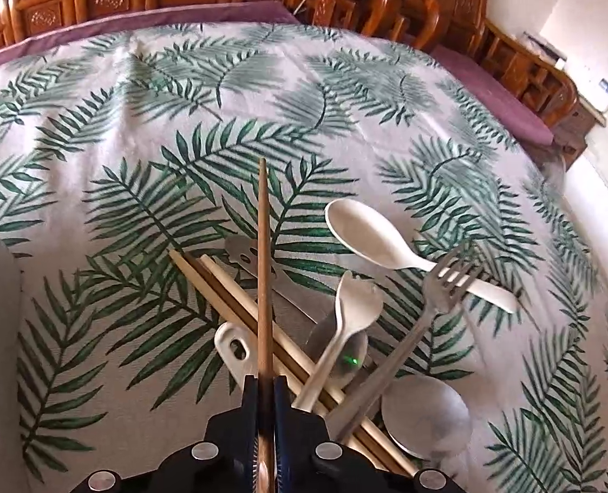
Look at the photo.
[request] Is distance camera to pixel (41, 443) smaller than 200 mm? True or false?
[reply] True.
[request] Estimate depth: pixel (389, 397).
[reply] 149 mm.
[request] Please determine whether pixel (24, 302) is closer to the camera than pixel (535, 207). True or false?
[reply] True.
